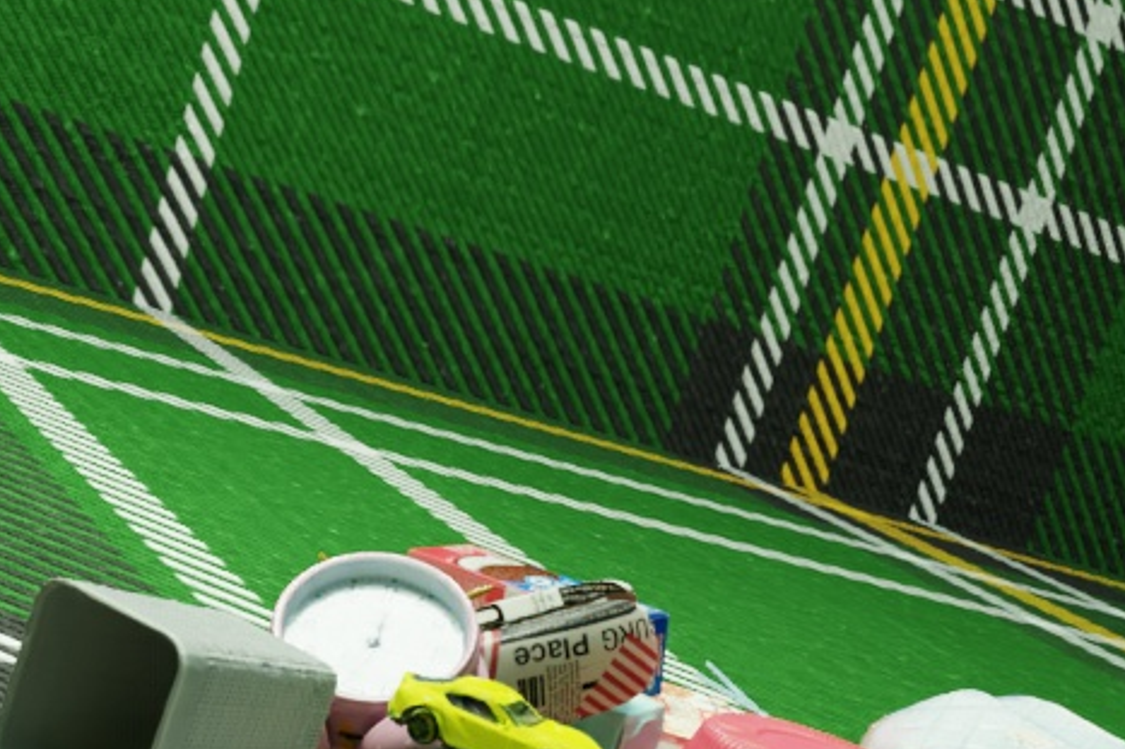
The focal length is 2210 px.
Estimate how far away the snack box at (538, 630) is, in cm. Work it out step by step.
Edges: (409, 554), (667, 625)
True size ~ 17.3 cm
Size in the image = sqrt((667 - 409)**2 + (625 - 554)**2) = 268 px
Distance from the camera = focal length * true size / size in the image = 2210 * 17.3 / 268 = 142.7 cm
